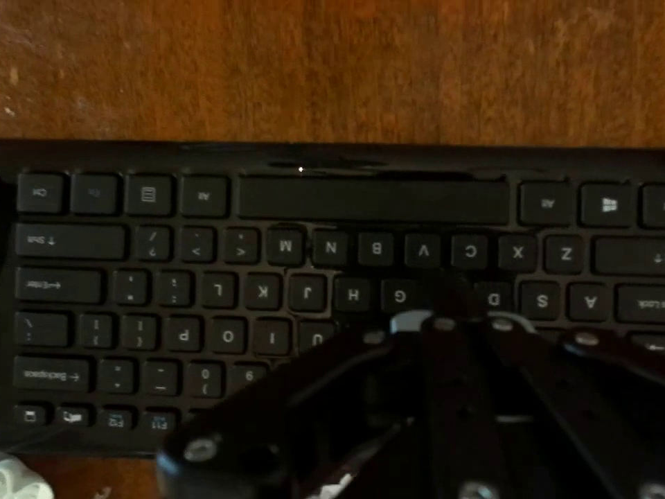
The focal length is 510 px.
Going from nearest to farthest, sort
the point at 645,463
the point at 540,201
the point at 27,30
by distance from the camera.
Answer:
1. the point at 645,463
2. the point at 540,201
3. the point at 27,30

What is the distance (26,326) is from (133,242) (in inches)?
2.26

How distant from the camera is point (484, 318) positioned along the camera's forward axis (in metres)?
0.131

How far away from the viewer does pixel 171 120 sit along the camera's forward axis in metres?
0.231

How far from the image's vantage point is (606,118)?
21.3cm

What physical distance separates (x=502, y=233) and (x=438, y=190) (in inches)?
1.23

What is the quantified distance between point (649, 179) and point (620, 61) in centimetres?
5.3

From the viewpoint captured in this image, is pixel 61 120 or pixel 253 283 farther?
pixel 61 120

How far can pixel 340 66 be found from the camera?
22.2 cm

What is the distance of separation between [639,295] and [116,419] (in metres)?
0.220

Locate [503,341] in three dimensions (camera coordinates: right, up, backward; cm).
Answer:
(4.0, -2.2, -11.8)

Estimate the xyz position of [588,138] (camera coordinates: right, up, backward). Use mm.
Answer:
(109, 47, -214)

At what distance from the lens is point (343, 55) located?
22.1cm

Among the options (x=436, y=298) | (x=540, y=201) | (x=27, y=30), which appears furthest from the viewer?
(x=27, y=30)

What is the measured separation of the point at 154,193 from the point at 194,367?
0.075 meters

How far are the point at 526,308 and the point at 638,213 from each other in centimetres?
5.9

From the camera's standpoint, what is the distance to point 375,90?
0.221 meters

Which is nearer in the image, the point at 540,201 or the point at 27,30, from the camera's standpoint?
the point at 540,201

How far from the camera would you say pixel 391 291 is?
20.7cm

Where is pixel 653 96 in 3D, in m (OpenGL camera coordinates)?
(0.135, 0.064, -0.210)

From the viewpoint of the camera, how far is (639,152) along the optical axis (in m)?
0.203

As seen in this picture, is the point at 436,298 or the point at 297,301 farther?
the point at 297,301

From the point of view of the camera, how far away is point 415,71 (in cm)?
21.9
